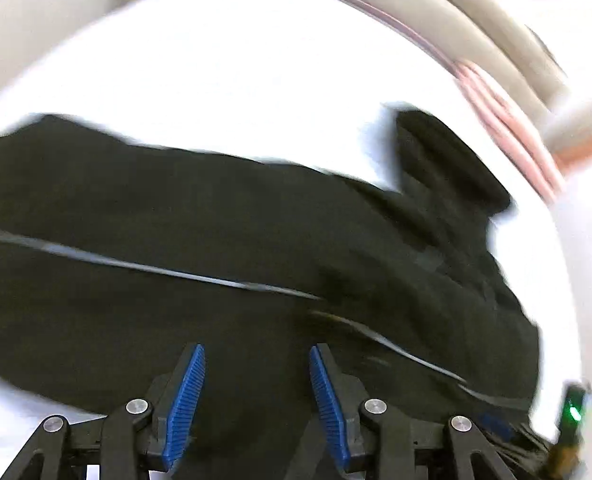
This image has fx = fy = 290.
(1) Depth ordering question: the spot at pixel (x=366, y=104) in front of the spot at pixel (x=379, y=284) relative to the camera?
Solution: no
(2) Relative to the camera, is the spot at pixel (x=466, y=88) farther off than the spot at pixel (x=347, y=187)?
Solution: yes
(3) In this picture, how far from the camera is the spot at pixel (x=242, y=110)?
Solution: The depth is 11.7 in.
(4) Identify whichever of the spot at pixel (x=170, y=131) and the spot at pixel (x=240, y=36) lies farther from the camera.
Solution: My answer is the spot at pixel (x=240, y=36).
